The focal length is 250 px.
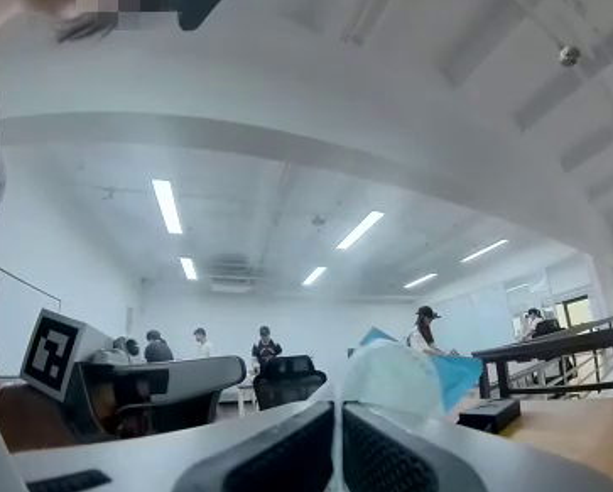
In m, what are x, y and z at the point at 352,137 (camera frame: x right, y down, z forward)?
(0.254, -0.639, 1.444)

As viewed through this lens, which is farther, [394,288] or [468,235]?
[394,288]

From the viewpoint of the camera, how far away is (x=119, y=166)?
310.7 centimetres

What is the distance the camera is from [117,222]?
13.789 feet

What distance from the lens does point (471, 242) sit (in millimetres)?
5766

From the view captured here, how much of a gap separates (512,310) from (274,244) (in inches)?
223.31

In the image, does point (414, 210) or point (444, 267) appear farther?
point (444, 267)

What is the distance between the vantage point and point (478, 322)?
5243mm

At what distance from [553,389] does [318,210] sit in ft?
13.677

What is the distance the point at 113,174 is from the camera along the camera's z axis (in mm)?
3224

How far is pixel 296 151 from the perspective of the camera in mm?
1438

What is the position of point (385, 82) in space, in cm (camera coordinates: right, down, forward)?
(61.8, -138.8, 191.4)

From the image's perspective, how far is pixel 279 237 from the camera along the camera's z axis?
5299mm

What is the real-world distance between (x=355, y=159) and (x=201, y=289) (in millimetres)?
6104

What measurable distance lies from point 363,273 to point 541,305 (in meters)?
4.599

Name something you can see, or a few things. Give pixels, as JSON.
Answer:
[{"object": "packet", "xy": [396, 376]}]

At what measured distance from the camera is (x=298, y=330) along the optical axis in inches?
263.06

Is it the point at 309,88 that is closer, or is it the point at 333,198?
the point at 309,88
